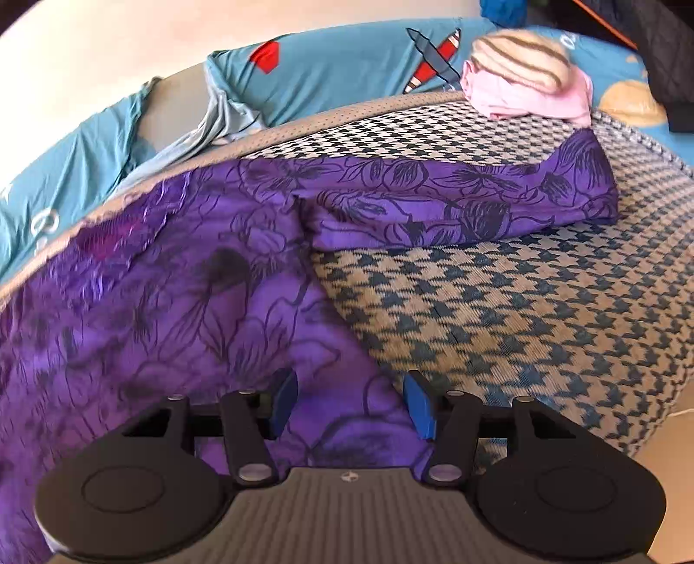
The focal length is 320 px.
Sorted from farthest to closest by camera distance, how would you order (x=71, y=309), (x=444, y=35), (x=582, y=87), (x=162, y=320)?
(x=444, y=35) > (x=582, y=87) > (x=71, y=309) > (x=162, y=320)

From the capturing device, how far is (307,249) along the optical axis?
22.8 cm

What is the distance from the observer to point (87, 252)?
0.329 m

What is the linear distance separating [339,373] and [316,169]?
0.240 m

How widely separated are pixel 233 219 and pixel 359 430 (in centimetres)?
23.1

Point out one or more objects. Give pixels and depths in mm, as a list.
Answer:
- mat [521, 313]: 183 mm
- garment [174, 304]: 228 mm

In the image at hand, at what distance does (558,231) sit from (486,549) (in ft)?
0.855

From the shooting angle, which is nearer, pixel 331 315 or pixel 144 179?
pixel 331 315

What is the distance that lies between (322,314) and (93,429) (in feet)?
0.619

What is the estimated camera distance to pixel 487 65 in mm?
404

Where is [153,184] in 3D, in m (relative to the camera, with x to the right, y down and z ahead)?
(-0.287, -0.172, 0.394)

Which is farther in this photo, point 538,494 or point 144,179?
point 144,179

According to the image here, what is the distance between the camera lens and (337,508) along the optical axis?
0.155 feet

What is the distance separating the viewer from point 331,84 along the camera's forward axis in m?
0.440

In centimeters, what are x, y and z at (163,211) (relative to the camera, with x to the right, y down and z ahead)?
(-22.4, -10.9, 33.7)

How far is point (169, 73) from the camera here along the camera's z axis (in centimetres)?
40.0

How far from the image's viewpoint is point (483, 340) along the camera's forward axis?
0.177 metres

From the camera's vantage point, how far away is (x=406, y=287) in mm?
214
